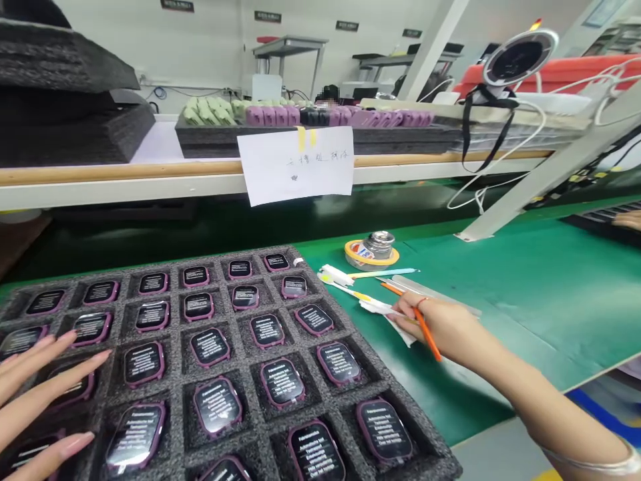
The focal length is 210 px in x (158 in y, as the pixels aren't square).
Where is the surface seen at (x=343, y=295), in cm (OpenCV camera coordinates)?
(3.5, 12.1, 37.3)

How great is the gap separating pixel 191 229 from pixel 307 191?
0.487m

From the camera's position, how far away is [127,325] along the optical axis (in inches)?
8.98

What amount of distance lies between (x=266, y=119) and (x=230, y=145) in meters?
0.061

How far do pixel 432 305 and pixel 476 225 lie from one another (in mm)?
404

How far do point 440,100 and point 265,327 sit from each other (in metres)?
0.805

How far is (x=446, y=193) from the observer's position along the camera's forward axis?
127.9 centimetres

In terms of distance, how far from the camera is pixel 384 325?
1.137 feet

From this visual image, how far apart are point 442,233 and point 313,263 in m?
0.391

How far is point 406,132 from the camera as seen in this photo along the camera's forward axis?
30.6 centimetres

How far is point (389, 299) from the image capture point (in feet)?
1.312

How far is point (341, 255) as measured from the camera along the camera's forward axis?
47.9cm

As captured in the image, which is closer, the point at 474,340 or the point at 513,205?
the point at 474,340

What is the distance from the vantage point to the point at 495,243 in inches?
24.38

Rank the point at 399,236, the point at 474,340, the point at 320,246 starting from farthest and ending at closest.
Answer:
the point at 399,236 > the point at 320,246 > the point at 474,340

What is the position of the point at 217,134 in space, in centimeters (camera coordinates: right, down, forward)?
(-10.5, -14.5, 20.3)

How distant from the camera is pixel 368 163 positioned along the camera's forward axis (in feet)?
1.012

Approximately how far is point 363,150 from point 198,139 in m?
0.204

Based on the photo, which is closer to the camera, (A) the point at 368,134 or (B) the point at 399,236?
(A) the point at 368,134

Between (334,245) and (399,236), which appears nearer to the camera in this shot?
(334,245)

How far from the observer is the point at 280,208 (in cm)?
72.8

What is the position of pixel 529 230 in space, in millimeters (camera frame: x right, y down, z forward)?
(531, -32, 709)

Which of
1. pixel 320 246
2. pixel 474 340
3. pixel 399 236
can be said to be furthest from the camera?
pixel 399 236
